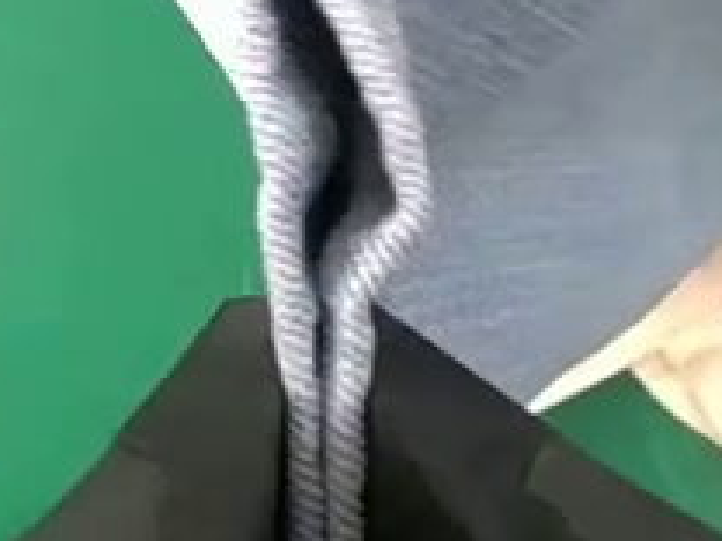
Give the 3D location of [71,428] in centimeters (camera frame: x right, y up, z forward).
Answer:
(-12.7, -6.9, 48.0)

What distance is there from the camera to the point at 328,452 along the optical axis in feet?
0.284

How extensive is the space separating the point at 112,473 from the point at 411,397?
0.023 meters

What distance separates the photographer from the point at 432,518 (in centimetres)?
7.1

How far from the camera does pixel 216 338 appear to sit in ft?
0.301

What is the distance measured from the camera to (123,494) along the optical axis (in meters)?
0.066

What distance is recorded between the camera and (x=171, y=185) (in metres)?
0.480

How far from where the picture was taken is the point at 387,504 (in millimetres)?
80

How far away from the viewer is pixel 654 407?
44.0 cm

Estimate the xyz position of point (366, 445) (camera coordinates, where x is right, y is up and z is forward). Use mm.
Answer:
(0, -13, 84)

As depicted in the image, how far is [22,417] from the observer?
48.5 centimetres

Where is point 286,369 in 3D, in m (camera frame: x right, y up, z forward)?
(-0.006, -0.008, 0.088)

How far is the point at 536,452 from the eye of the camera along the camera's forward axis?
2.95 inches
